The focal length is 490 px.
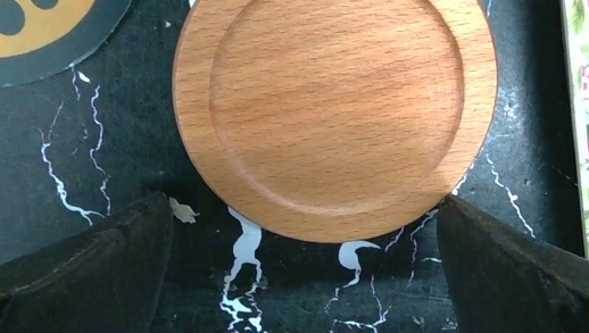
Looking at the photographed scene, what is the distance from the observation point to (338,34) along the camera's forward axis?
0.126 meters

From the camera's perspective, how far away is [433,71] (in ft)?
0.429

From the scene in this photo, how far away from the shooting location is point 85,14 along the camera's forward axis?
0.131 m

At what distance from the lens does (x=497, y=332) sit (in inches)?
4.04

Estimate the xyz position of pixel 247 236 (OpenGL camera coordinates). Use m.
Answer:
(-0.015, -0.022, -0.158)

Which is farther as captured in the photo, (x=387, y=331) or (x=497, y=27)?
(x=387, y=331)

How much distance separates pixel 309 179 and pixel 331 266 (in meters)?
0.037

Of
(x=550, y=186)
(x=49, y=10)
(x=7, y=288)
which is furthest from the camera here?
(x=550, y=186)

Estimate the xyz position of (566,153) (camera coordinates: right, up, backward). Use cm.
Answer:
(8.4, 0.4, -14.9)

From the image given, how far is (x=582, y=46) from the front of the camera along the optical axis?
5.26 inches

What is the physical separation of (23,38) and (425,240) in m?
0.133

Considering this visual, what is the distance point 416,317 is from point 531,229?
4.9 centimetres

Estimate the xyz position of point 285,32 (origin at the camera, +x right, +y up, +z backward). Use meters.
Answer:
(-0.002, 0.034, -0.125)

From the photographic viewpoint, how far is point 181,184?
15.1 cm

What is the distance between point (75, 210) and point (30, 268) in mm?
66

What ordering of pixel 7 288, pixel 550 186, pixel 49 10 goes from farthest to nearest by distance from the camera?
1. pixel 550 186
2. pixel 49 10
3. pixel 7 288

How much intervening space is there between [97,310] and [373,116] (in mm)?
82

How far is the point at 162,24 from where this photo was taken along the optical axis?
0.437 ft

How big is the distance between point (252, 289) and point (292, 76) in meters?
0.074

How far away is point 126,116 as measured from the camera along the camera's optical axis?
14.2 centimetres

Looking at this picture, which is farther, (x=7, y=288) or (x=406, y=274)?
(x=406, y=274)

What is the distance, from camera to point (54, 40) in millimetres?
134

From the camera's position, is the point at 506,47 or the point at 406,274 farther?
the point at 406,274
